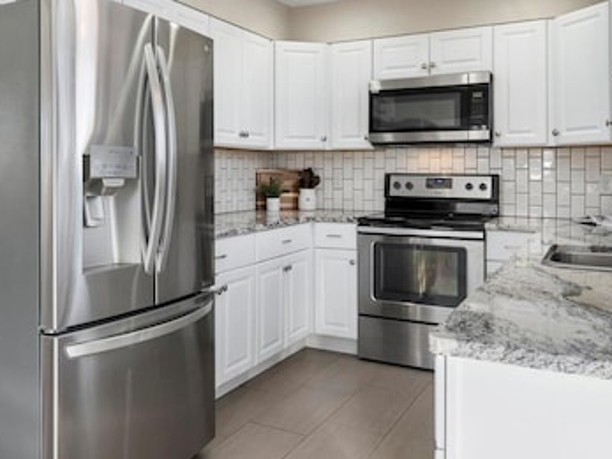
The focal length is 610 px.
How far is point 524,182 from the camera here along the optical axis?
414 cm

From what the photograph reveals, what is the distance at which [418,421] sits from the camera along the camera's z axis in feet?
10.0

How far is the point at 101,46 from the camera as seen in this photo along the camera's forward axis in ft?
6.11

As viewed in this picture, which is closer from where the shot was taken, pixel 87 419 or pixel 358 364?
pixel 87 419

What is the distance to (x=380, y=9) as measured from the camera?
421 cm

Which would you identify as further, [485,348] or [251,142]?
[251,142]

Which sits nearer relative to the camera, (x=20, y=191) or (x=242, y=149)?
(x=20, y=191)

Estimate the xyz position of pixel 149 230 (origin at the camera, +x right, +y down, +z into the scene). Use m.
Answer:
(-0.55, 0.00, 2.08)

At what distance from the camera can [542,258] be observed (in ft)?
7.12

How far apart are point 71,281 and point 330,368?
2315mm

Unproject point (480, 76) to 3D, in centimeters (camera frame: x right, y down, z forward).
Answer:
(104, -93, 382)

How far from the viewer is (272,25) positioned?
4239 millimetres

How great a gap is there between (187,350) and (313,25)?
2918 millimetres

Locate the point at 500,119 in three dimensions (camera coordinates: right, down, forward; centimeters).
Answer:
(117, -69, 391)

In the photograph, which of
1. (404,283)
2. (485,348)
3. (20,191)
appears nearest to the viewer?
(485,348)

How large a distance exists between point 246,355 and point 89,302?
65.3 inches

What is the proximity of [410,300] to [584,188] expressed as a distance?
4.22 ft

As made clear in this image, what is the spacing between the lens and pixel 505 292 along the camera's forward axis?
60.9 inches

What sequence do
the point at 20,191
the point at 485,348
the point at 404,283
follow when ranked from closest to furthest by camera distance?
the point at 485,348 < the point at 20,191 < the point at 404,283

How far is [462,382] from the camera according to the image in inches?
45.2

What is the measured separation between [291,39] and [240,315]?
224cm

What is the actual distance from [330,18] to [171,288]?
2.85m

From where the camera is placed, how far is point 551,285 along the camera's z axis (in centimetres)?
165
